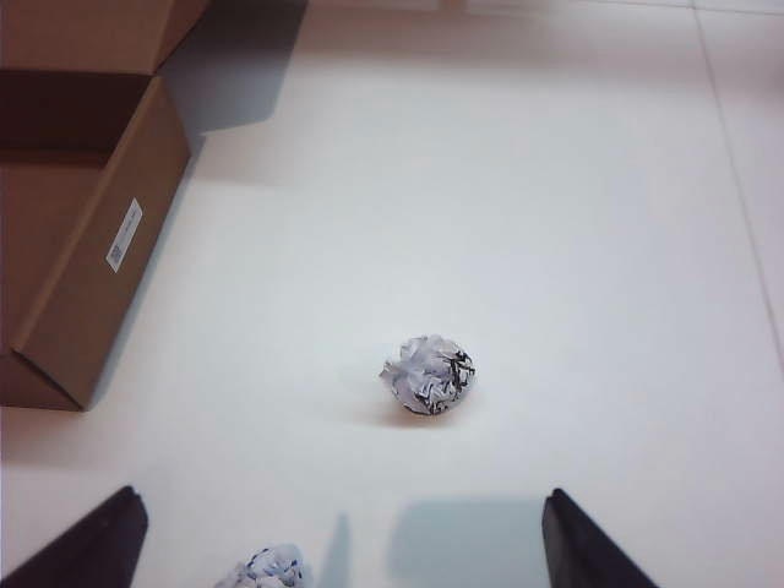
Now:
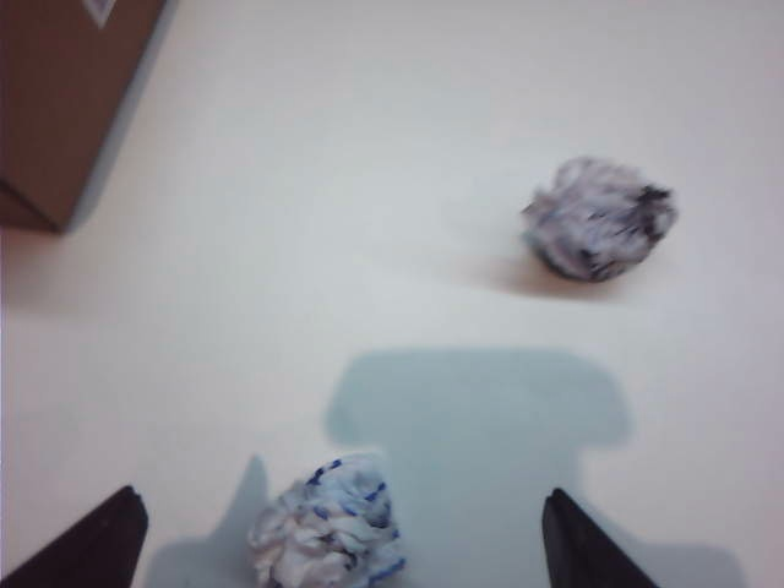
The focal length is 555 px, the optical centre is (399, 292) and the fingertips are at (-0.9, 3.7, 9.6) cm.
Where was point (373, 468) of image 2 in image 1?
[288, 550]
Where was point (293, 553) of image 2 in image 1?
out of view
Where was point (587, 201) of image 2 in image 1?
[425, 363]
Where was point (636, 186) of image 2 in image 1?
[452, 352]
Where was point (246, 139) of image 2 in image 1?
[208, 338]
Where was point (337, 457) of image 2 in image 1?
[266, 546]
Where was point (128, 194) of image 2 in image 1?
[129, 380]
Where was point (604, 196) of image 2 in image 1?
[435, 359]
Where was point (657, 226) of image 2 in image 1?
[461, 377]
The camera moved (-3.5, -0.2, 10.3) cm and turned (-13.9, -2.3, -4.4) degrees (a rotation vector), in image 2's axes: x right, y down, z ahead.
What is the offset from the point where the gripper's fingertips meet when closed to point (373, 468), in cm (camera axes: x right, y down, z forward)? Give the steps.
In image 1: (288, 550)
Lens distortion: small
With the camera's turn undone = (288, 550) rotated by (13.9, 2.3, 4.4) degrees = (305, 392)
Disparity in y = 392 - 468 = -76 px
Pixels from centre = 392 - 292 = 100 px
Depth = (focal length · move down - pixels from centre · move ahead) / disparity = (555 · (-0.2) - 100 · 10.3) / (-76) = (-111 - 1030) / (-76) = -1141 / (-76) = 15.0 cm
Right of the camera = (x - centre x) · depth / focal length = (373 - 399) · 15.0 / 555 = -0.7 cm
Down from the camera = (y - centre y) · depth / focal length = (468 - 292) · 15.0 / 555 = 4.8 cm
From the fingertips = (right, down, depth) - fingertips = (-0.7, 4.8, 15.0) - (-0.9, 3.7, 9.6) = (0.2, 1.1, 5.4) cm
Between the fingers? no
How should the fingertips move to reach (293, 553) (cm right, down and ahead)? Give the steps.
In image 1: out of view, so can't triangulate
Estimated depth ≈ 13.0 cm
Right of the camera = (x - centre x) · depth / focal length = (293 - 399) · 13.0 / 555 = -2.5 cm
Down from the camera = (y - centre y) · depth / focal length = (553 - 292) · 13.0 / 555 = 6.1 cm
From the fingertips = (right, down, depth) - fingertips = (-2.5, 6.1, 13.0) - (-0.9, 3.7, 9.6) = (-1.6, 2.4, 3.4) cm
Between the fingers? no
